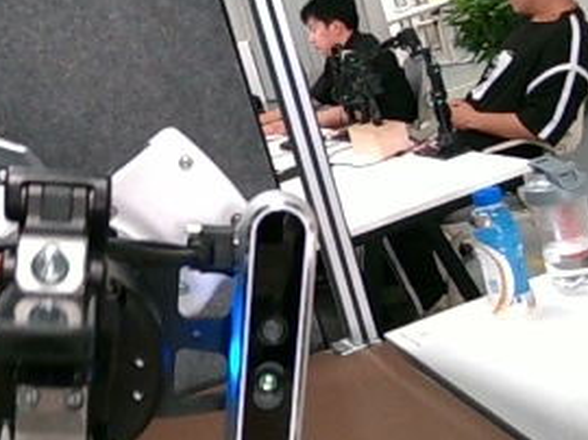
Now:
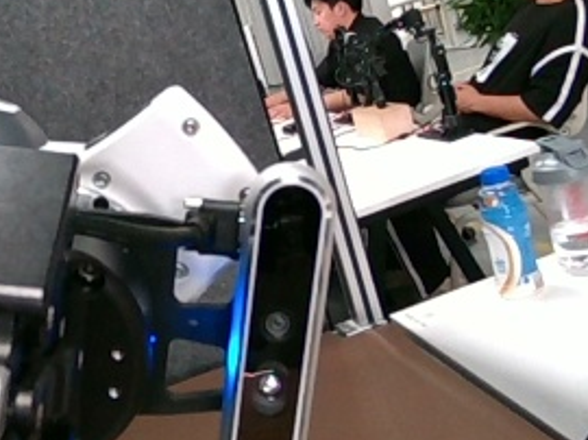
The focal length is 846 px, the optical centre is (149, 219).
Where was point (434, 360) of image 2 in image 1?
[427, 380]
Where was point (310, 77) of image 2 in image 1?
[304, 97]
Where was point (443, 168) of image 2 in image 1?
[438, 186]
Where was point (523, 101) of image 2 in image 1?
[519, 118]
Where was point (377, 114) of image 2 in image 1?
[374, 131]
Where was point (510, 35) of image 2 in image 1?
[506, 53]
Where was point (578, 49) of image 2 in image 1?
[573, 67]
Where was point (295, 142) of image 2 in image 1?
[289, 160]
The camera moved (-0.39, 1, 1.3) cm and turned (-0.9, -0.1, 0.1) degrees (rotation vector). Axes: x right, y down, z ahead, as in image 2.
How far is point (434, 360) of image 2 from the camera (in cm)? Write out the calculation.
Match in image 1: (427, 380)
Lens distortion: small
Without the rotation = (427, 380) rotated by (0.9, 0.1, -0.1) degrees = (428, 366)
Disparity in x = 428 − 434 = -6 px, too small to triangulate
Depth ≈ 115.6 cm
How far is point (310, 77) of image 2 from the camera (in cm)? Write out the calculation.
Match in image 1: (304, 97)
Lens distortion: small
Without the rotation = (304, 97) rotated by (0.9, 0.1, -0.1) degrees = (306, 83)
Disparity in y = 83 − 77 = 6 px, too small to triangulate
Depth ≈ 125.3 cm
